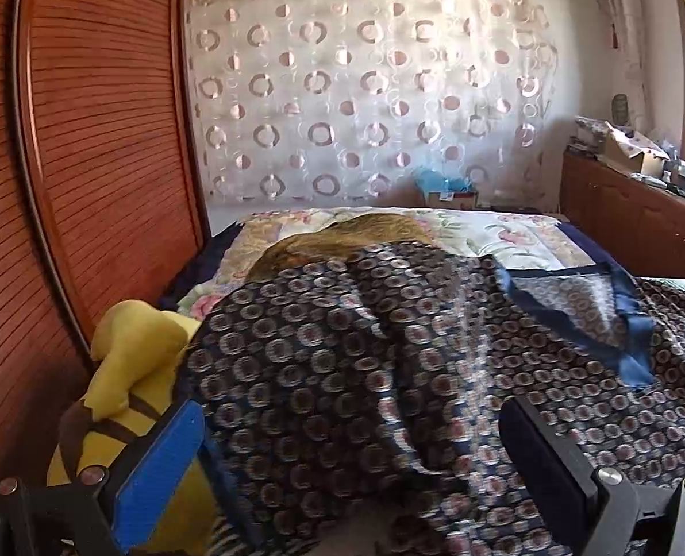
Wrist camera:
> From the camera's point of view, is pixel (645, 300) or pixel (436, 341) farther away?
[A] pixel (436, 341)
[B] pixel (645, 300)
[B] pixel (645, 300)
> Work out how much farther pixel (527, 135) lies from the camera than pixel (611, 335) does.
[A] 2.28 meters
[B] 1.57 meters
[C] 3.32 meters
[B] 1.57 meters
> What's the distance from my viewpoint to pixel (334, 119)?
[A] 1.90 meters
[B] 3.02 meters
[A] 1.90 meters
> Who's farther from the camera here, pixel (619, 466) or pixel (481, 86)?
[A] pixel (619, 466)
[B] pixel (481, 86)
[B] pixel (481, 86)
